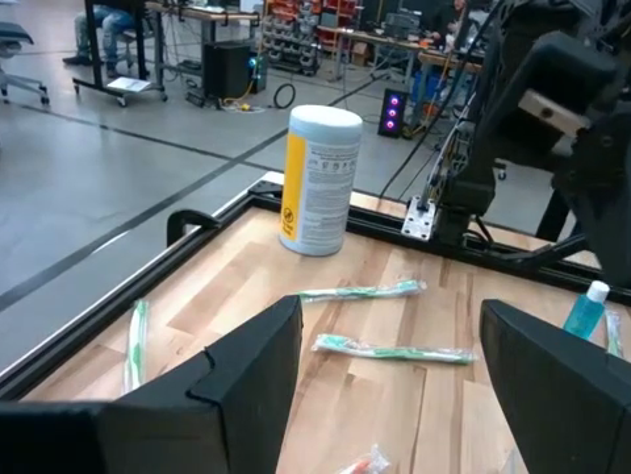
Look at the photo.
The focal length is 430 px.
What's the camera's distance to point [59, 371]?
about 17.2 inches

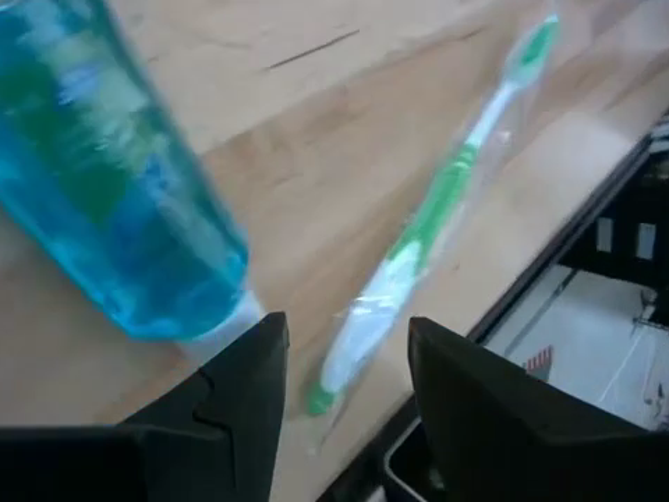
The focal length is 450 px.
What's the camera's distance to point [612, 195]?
about 12.9 inches

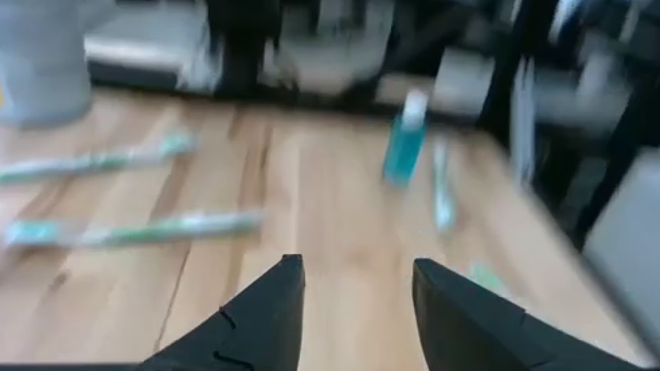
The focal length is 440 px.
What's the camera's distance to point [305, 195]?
about 17.4 inches

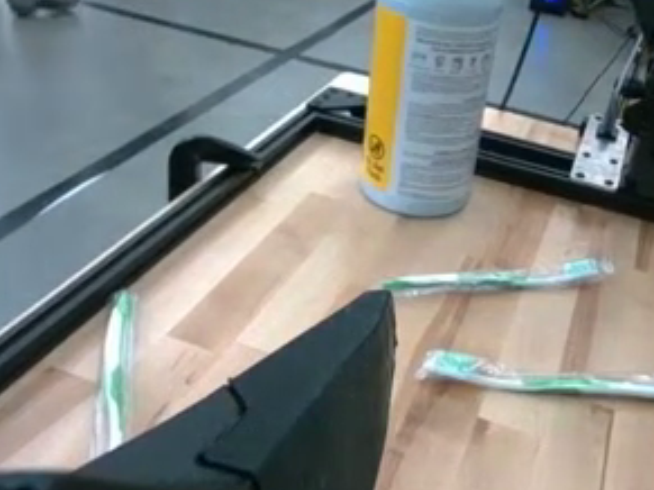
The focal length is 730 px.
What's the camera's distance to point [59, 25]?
about 134.2 inches

